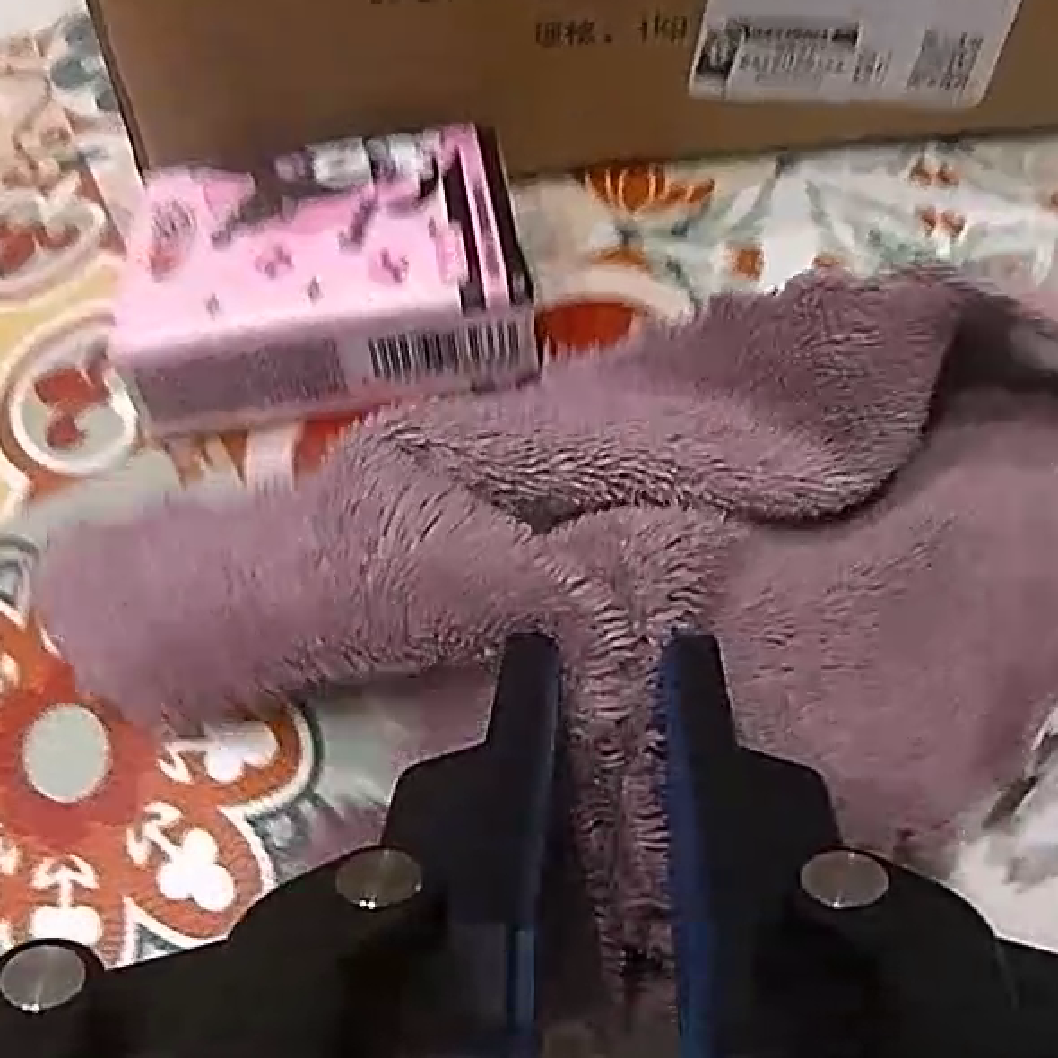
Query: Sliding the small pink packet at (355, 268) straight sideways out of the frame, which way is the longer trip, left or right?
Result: right
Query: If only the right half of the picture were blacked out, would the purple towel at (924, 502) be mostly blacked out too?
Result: yes
